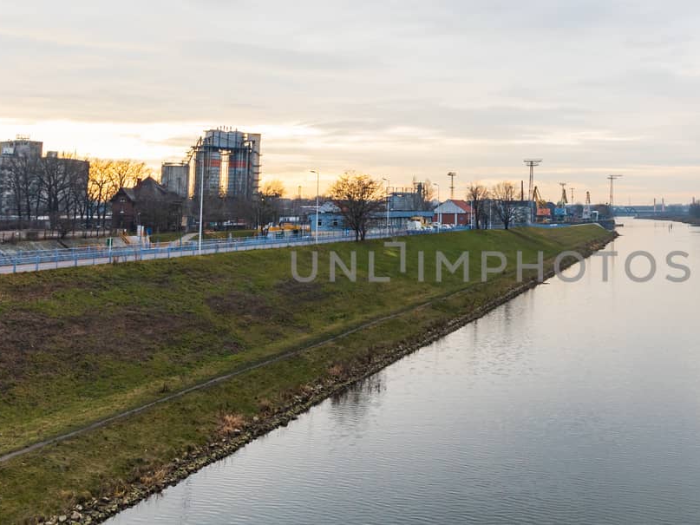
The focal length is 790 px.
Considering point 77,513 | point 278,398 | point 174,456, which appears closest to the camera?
point 77,513

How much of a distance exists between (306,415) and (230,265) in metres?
22.8

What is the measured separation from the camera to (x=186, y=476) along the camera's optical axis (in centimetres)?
2318

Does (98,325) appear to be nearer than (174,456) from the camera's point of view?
No

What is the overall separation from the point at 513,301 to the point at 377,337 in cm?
2289

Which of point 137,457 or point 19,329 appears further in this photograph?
point 19,329

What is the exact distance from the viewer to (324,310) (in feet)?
157

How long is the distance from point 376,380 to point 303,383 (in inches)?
142

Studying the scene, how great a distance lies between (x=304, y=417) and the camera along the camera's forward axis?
95.0 ft

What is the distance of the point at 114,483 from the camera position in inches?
856

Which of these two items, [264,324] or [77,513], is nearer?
[77,513]

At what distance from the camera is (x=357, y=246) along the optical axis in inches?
2800

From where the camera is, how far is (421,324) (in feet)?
153

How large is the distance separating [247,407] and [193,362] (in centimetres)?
564

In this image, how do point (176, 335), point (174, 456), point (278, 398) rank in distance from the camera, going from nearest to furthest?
1. point (174, 456)
2. point (278, 398)
3. point (176, 335)

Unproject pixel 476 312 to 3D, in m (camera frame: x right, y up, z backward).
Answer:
(8.85, -3.53, -54.38)

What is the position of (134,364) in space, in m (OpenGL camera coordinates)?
(-7.96, -3.88, -31.65)

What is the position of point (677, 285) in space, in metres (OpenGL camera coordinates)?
(30.57, -2.14, -69.87)

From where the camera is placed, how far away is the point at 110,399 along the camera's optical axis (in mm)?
27521

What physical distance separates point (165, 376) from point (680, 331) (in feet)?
96.8

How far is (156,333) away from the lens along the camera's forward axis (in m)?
35.7

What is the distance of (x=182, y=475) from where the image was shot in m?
23.1

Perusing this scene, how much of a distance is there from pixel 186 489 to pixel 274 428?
5652mm
